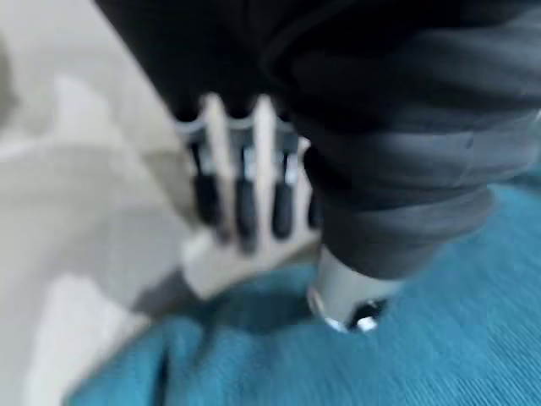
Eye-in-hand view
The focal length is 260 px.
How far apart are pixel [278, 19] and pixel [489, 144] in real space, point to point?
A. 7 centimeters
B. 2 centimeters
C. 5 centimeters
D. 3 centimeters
C.
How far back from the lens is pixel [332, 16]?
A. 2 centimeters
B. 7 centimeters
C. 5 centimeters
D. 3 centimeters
C.
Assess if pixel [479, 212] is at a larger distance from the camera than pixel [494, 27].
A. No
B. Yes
B.
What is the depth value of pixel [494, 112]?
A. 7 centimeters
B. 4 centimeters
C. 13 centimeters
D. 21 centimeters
B.
